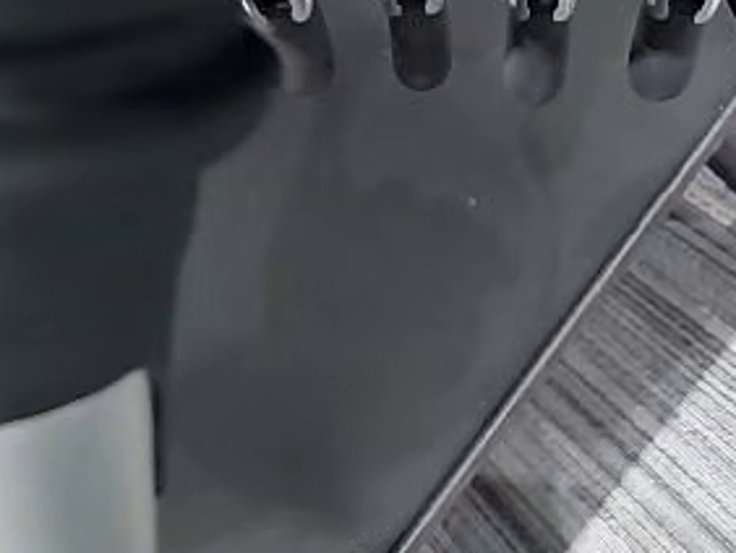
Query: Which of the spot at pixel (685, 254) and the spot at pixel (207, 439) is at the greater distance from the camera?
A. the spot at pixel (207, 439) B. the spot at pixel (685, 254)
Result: B.
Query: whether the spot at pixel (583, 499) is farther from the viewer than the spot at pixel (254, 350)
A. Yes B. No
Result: A.
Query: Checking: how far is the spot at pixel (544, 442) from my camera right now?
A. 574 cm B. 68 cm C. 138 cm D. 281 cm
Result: B.
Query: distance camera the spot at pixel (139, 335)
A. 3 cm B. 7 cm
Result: B.
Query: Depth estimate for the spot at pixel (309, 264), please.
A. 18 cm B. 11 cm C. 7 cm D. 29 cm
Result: D.
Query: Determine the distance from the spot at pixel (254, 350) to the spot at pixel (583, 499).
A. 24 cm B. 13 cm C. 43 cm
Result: C.
